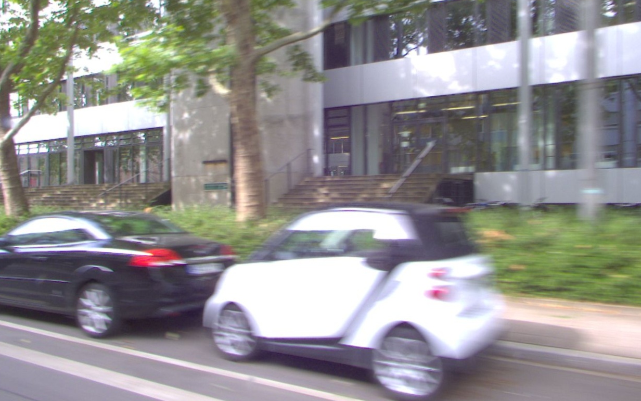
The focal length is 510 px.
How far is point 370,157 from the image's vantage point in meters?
23.7

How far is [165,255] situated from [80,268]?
3.75ft

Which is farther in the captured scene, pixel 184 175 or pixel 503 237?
pixel 184 175

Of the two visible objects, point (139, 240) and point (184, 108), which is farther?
point (184, 108)

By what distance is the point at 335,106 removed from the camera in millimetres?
23468

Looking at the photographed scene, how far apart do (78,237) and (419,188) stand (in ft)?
37.8

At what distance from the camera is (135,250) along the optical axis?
5813 mm

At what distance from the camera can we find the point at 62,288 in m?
6.19

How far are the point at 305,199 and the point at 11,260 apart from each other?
11.4 metres

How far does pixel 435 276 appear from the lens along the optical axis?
13.1 feet

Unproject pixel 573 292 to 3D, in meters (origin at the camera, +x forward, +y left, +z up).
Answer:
(6.84, -3.40, -1.20)

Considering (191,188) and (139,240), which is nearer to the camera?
(139,240)

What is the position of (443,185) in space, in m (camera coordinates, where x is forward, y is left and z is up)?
(17.45, -4.21, 0.49)

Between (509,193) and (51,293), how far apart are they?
16874mm

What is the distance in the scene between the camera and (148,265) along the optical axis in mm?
5692

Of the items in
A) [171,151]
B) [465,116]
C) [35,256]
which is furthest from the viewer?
[465,116]

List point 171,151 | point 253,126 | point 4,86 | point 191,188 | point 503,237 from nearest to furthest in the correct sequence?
point 503,237, point 253,126, point 4,86, point 191,188, point 171,151

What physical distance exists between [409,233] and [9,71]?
15065 mm

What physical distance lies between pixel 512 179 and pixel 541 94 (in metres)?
3.46

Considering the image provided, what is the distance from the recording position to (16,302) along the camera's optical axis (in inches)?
271

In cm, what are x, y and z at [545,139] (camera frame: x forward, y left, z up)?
(1903, -843, 219)

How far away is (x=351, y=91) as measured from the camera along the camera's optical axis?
23083mm

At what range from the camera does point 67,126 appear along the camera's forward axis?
34.4m
